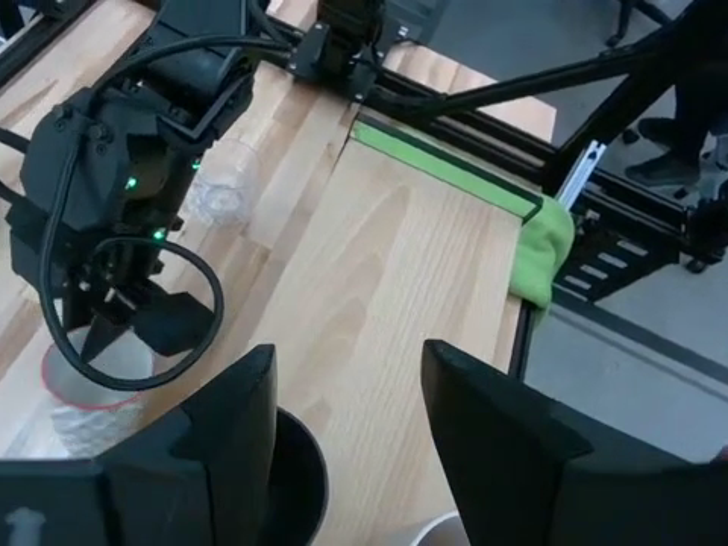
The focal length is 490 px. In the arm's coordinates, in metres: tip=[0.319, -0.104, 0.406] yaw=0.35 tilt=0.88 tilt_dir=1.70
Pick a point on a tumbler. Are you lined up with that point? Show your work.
Tumbler: at (301, 461)
Going straight down, the gripper lands at: (204, 503)
Offset right in the image ≈ 0.027 m
Offset up in the image ≈ 0.002 m
Image right, in the arm's axes = (cos(yaw), sin(yaw)) = (cos(0.35), sin(0.35)) = (0.939, 0.343)
Image up, in the arm's axes = (-sin(yaw), cos(yaw)) = (-0.343, 0.939)
Move = offset right × image right + offset up × image up = 0.027 × (0.939, 0.343) + 0.002 × (-0.343, 0.939) = (0.025, 0.011) m
New position = tip + move = (0.319, -0.104) + (0.025, 0.011) = (0.344, -0.093) m
Distance to move = √(0.025² + 0.011²) = 0.027 m
Lined up (within 0.02 m)? 0.027 ≥ 0.02, so no
